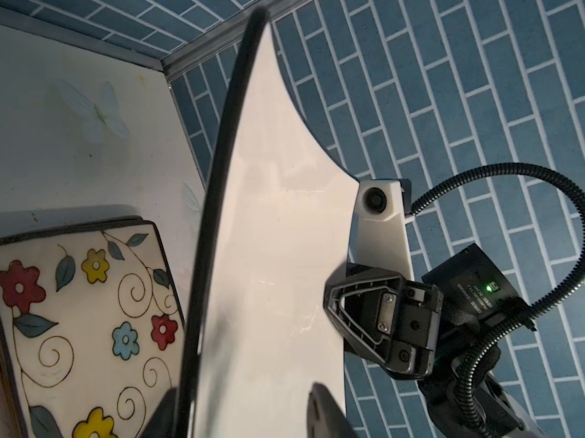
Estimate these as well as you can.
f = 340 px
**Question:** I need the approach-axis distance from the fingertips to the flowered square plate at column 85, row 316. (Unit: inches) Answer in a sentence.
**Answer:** Ignoring sideways offset, the flowered square plate at column 85, row 316 is ahead of the fingertips along the approach axis by 7.6 inches.

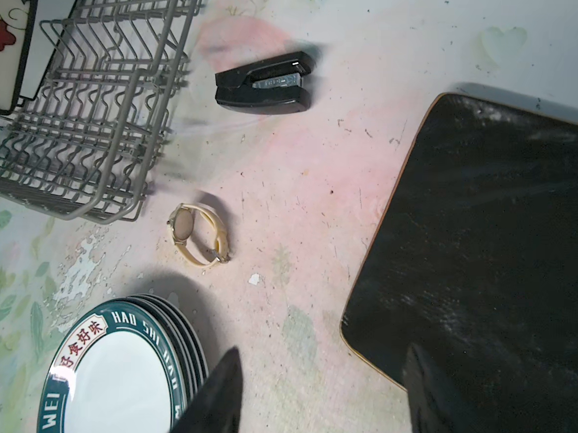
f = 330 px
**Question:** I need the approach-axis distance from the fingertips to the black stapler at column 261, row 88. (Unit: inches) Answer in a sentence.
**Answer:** Ignoring sideways offset, the black stapler at column 261, row 88 is ahead of the fingertips along the approach axis by 10.2 inches.

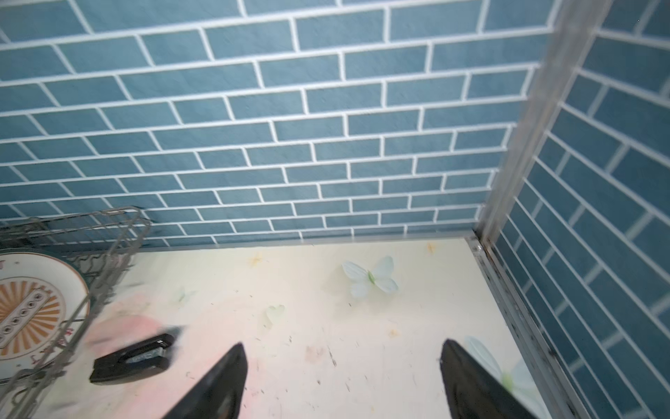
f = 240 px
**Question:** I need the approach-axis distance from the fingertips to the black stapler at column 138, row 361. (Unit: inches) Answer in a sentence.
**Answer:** Ignoring sideways offset, the black stapler at column 138, row 361 is ahead of the fingertips along the approach axis by 6.5 inches.

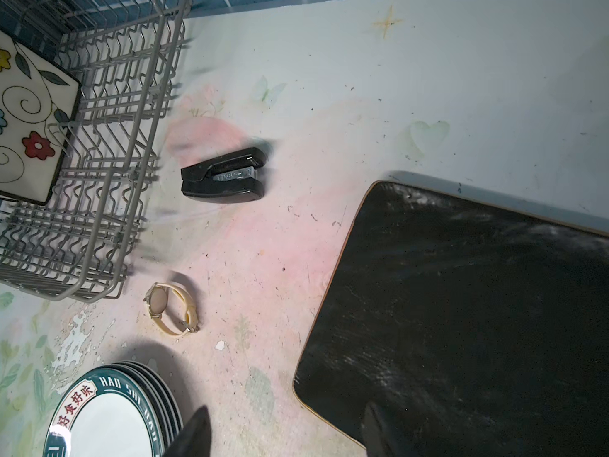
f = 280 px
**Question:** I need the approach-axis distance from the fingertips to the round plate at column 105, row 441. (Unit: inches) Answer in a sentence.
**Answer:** Ignoring sideways offset, the round plate at column 105, row 441 is ahead of the fingertips along the approach axis by 5.1 inches.

